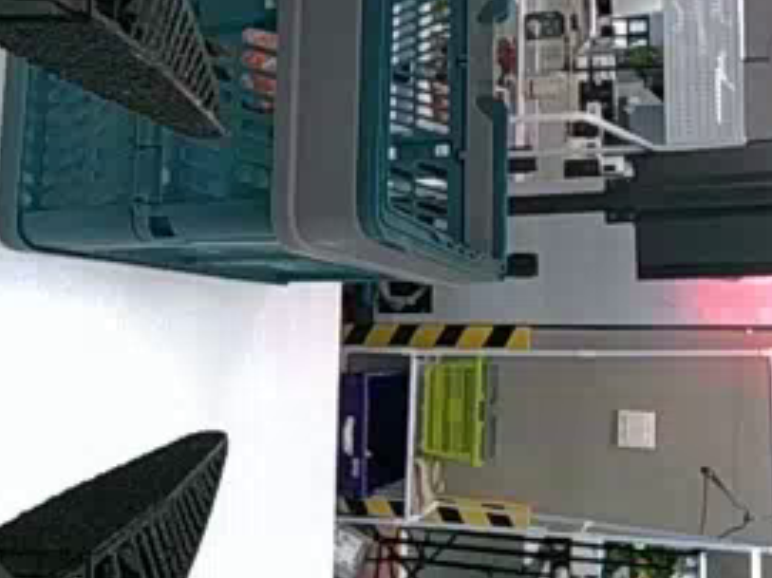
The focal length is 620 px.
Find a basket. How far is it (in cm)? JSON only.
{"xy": [243, 206], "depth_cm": 32.0}
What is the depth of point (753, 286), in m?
2.139
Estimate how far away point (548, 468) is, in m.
2.221
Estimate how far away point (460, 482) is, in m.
2.307
